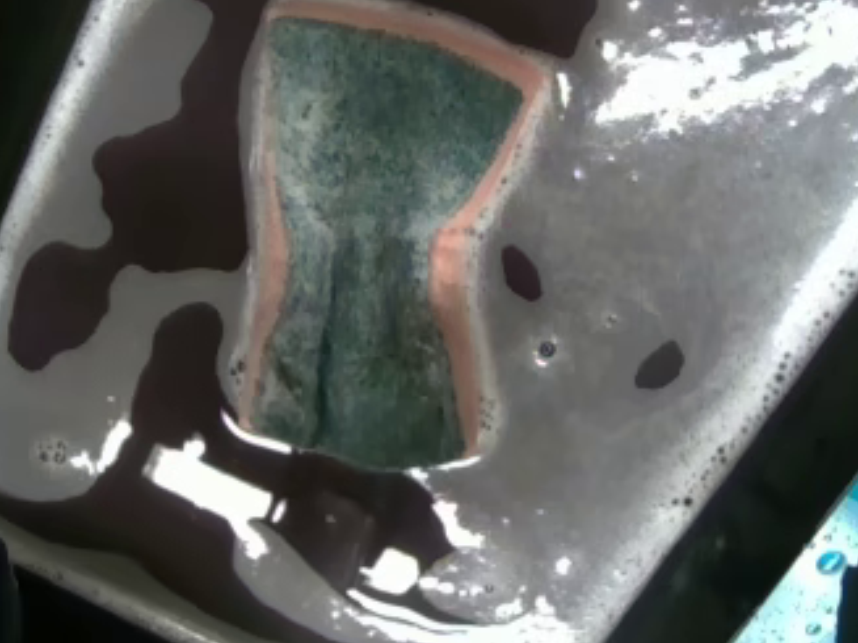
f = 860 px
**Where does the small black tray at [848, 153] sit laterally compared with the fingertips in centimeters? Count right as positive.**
8.9

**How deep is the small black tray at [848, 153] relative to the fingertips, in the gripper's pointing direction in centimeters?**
10.4

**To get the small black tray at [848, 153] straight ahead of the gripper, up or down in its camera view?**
up

